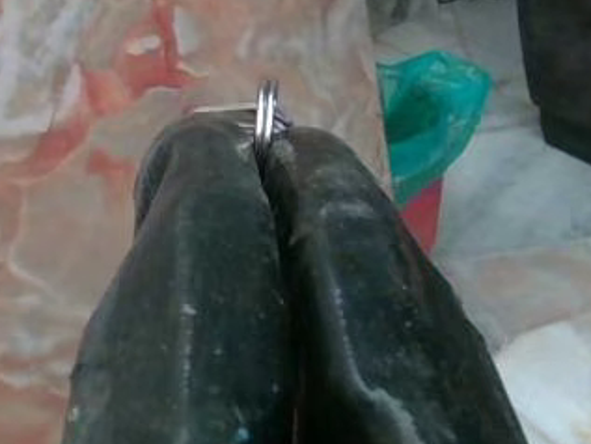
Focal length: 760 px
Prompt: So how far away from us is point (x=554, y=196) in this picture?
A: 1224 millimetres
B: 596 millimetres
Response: A

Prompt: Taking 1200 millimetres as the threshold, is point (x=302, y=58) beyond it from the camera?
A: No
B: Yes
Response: A

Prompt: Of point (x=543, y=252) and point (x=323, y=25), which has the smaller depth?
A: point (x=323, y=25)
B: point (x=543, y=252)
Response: A

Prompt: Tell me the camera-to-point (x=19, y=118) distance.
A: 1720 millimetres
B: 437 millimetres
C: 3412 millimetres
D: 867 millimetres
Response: B

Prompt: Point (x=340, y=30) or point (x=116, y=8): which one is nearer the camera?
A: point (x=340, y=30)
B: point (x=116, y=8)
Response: B

